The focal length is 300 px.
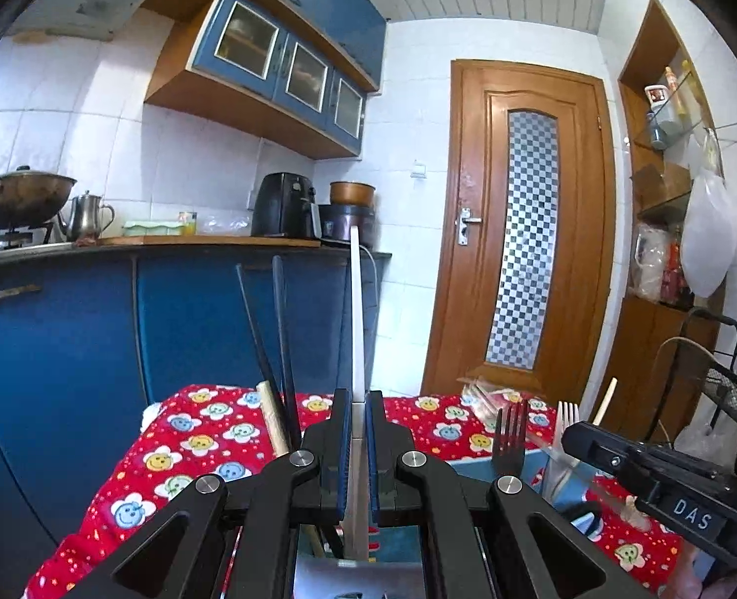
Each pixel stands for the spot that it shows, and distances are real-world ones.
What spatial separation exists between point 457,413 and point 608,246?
131.4 cm

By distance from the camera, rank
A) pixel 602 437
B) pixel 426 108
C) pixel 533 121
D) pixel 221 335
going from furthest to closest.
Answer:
pixel 426 108, pixel 533 121, pixel 221 335, pixel 602 437

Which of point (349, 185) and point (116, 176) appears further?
point (349, 185)

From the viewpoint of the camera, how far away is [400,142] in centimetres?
149.1

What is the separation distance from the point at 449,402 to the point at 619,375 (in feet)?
3.50

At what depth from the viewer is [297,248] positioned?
0.91 meters

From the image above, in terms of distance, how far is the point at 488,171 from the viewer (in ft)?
4.31

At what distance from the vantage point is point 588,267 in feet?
3.84

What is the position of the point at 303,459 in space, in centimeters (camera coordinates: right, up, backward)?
(-1.8, -4.4, -7.5)

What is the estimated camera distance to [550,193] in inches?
47.81

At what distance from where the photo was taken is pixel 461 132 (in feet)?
4.39

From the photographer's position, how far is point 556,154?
1168 millimetres

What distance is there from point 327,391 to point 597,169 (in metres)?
1.67

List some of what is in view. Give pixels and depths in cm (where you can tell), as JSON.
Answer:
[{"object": "pale blue utensil holder", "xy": [481, 467]}, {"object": "long white chopstick", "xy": [357, 321]}, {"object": "wooden door", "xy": [525, 238], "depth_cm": 129.1}]

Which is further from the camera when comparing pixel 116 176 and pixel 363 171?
pixel 363 171

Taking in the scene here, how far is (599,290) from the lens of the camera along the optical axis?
1.15 m

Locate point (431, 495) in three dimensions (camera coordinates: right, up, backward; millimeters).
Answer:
(16, -47, -62)

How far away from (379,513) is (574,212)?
1.55m
